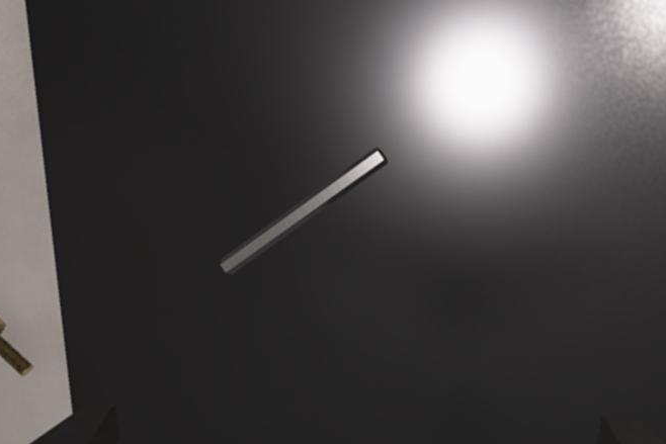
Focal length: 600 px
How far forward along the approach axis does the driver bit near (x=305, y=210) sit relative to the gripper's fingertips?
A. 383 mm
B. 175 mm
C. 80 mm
C.
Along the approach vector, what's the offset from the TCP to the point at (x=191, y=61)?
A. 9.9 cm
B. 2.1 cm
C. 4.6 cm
A.
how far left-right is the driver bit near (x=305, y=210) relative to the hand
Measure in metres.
left: 0.016 m
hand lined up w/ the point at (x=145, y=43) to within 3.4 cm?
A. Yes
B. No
B.
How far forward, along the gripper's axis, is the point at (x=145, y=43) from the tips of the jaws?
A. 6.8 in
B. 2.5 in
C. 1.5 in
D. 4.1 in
D.
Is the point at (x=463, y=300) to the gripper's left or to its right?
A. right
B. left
A.
